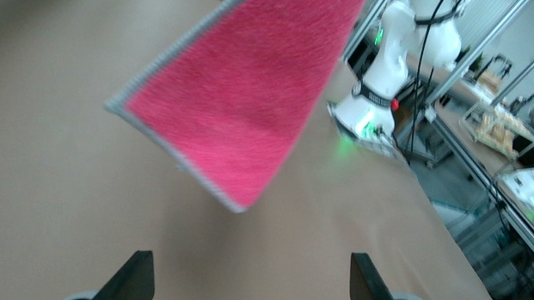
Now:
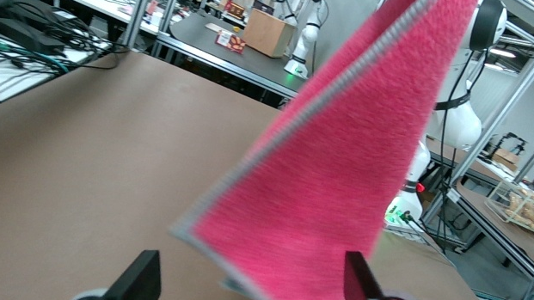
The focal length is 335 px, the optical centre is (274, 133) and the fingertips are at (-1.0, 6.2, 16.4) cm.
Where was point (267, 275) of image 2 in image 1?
[197, 152]
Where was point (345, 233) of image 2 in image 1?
[270, 120]
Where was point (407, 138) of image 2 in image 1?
[328, 35]
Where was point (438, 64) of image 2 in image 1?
out of view
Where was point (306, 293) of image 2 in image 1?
[233, 170]
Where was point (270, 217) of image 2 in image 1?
[200, 100]
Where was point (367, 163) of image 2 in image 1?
[291, 56]
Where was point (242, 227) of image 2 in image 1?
[175, 107]
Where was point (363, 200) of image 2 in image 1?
[287, 91]
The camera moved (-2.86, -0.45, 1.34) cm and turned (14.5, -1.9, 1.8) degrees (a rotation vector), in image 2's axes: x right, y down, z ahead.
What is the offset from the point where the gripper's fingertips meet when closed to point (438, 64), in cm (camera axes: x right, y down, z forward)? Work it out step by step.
Match in image 1: out of view, so can't triangulate
Estimated depth ≈ 15.2 cm
Right of the camera = (x − centre x) × depth / focal length = (438 − 274) × 15.2 / 335 = 7.4 cm
Down from the camera = (y − centre y) × depth / focal length = (64 − 133) × 15.2 / 335 = -3.1 cm
From the fingertips = (right, down, depth) − fingertips = (7.4, -3.1, 15.2) − (-1.0, 6.2, 16.4) = (8.4, -9.3, -1.2) cm
Would closing now pinch that exact spot? no
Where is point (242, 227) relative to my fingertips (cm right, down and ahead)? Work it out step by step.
Match in image 1: (175, 107)
Lens distortion: small
Without the rotation = (175, 107) rotated by (-14.5, 1.9, -1.8) degrees = (186, 195)
Parallax in x = 186 − 242 = -56 px
Pixels from centre = 186 − 274 = -88 px
Depth = (focal length × move right − pixels from centre × move ahead) / parallax = (335 × (-2.86) − (-88) × 1.34) / (-56) = (-958.1 − (-117.92)) / (-56) = -840.18 / (-56) = 15.0 cm
Right of the camera = (x − centre x) × depth / focal length = (242 − 274) × 15.0 / 335 = -1.4 cm
Down from the camera = (y − centre y) × depth / focal length = (227 − 133) × 15.0 / 335 = 4.2 cm
From the fingertips = (right, down, depth) − fingertips = (-1.4, 4.2, 15.0) − (-1.0, 6.2, 16.4) = (-0.4, -2.0, -1.4) cm
Would closing now pinch that exact spot? no
